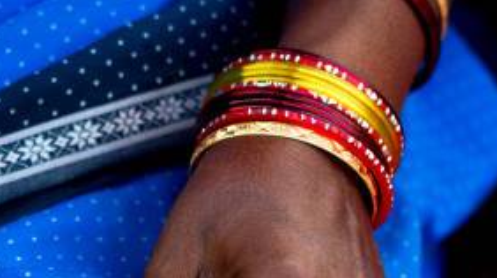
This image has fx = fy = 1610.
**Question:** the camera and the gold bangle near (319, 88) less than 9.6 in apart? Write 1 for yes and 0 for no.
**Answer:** 0

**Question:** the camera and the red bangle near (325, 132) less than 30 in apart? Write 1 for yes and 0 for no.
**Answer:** 1

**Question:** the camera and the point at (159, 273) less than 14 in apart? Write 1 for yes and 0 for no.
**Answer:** 0

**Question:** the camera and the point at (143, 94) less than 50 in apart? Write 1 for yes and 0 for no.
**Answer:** 1

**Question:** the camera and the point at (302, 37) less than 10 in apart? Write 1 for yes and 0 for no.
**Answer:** 0

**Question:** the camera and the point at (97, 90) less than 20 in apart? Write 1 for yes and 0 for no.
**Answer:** 0

